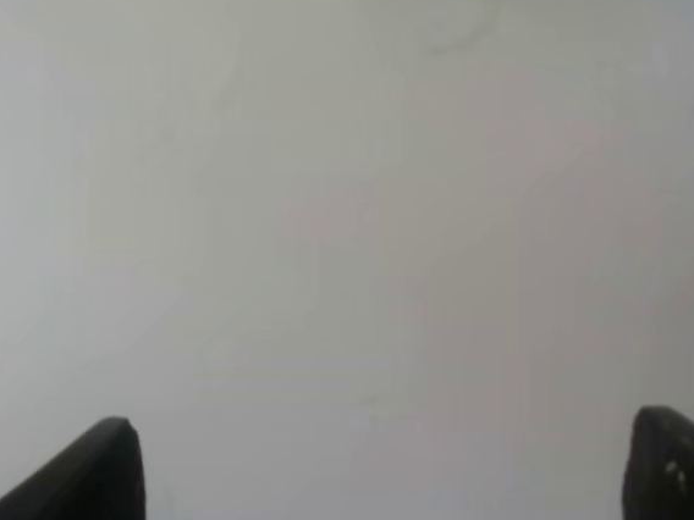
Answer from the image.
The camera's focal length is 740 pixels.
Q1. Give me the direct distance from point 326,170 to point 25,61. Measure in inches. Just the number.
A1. 6

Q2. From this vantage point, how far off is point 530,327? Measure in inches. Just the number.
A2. 15

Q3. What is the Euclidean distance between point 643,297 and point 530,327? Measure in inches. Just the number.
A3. 2

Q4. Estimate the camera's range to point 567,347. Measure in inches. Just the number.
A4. 15

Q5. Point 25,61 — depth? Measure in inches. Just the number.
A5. 14

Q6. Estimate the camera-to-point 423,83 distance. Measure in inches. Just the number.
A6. 14

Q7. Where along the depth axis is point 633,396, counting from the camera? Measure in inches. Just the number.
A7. 15

